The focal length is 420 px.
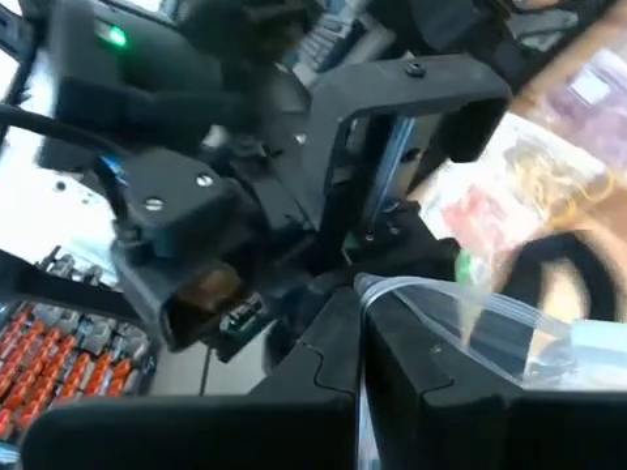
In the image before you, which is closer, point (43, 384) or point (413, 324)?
point (413, 324)

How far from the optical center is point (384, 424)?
0.263 feet

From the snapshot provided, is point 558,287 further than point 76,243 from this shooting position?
No

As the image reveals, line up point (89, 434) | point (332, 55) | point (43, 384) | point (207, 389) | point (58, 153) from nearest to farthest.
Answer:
1. point (89, 434)
2. point (58, 153)
3. point (332, 55)
4. point (207, 389)
5. point (43, 384)

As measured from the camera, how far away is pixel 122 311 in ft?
2.178

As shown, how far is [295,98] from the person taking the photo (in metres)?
0.205

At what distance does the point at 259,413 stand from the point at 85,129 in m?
0.149

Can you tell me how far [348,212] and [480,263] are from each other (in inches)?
12.51

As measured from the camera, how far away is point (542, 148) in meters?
0.412

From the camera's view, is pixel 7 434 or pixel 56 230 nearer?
pixel 7 434

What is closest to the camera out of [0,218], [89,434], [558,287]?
[89,434]

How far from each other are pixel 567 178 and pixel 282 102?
0.980 ft

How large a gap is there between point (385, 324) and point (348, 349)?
0.014 meters

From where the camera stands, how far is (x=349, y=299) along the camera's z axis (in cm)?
9.7

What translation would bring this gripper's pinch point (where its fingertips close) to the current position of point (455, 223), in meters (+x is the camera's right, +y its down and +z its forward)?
(0.148, -0.031, 0.367)

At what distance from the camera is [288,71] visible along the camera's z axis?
0.218 m

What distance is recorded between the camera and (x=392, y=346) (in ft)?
0.243

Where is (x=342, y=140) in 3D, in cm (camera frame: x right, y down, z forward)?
(0.8, -2.6, 11.7)

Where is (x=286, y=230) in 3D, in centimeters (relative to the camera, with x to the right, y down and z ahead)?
(-1.0, -0.2, 16.2)

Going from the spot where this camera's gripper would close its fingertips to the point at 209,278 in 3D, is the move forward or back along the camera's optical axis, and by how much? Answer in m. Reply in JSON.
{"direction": "forward", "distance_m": 0.047}

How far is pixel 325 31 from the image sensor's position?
1.074m

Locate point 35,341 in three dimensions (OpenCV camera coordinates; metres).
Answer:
(-2.097, 0.805, 3.213)

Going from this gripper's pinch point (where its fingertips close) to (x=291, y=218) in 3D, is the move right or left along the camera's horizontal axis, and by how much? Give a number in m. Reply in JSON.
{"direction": "left", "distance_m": 0.020}

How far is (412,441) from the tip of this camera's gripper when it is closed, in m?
0.046

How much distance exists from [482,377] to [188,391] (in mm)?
3113

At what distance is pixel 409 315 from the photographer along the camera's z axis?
87 millimetres

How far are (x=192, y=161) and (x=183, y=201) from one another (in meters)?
0.019
